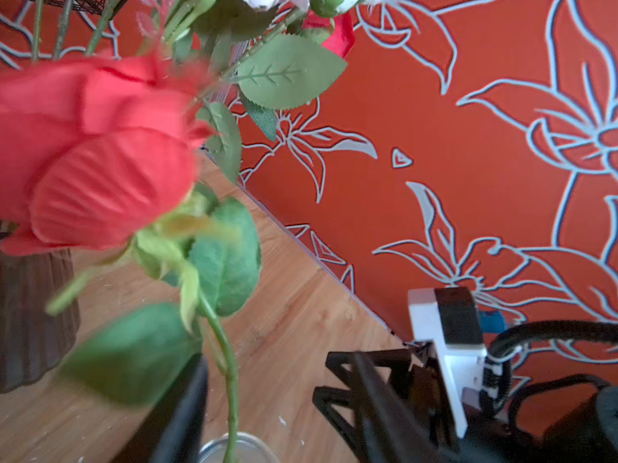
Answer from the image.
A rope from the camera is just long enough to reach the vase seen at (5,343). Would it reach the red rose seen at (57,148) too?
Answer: yes
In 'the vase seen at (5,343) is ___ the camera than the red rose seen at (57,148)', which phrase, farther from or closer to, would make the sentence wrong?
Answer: closer to
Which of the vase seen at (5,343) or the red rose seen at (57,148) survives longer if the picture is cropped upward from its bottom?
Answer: the red rose
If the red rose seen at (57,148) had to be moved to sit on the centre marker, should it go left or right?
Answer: right
